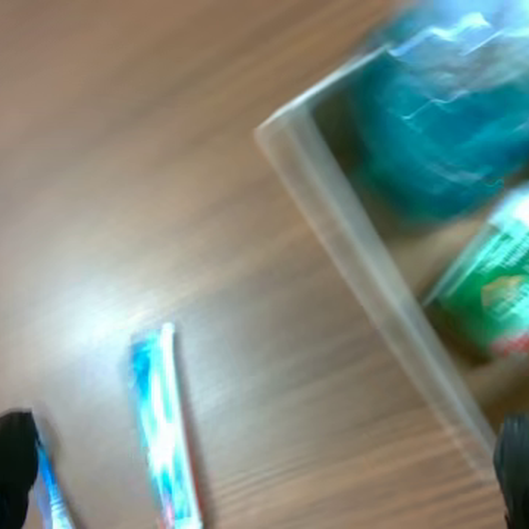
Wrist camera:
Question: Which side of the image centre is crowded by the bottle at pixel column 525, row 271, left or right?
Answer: Right.

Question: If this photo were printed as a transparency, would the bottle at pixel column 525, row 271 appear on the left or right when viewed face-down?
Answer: Left.

